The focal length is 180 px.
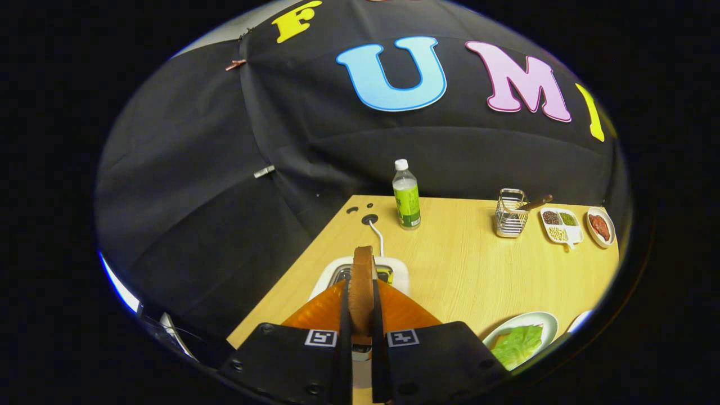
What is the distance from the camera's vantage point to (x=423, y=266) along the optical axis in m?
0.388

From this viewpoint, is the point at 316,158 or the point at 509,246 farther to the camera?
the point at 316,158

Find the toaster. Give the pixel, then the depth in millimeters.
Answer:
(394, 269), 219 millimeters

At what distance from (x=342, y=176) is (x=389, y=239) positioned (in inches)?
15.05

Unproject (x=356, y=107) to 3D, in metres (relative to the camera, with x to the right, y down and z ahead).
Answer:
(-0.029, -0.380, 0.514)

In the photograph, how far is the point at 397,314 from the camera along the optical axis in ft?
0.294

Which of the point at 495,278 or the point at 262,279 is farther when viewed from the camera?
the point at 262,279

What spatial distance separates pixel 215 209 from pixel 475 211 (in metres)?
0.913

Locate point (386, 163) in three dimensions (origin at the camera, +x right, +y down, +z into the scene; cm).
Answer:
(7.5, -18.4, 62.5)

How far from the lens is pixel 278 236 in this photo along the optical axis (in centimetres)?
80.3

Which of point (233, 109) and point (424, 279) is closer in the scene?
point (424, 279)

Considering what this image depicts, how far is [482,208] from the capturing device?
49.4 cm

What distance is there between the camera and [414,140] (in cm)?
52.9

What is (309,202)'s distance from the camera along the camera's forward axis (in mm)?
872

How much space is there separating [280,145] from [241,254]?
1.842 ft

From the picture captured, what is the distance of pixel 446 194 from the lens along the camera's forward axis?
2.011ft

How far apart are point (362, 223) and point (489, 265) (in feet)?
1.311

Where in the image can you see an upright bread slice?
[361,281]

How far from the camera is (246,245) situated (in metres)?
0.655
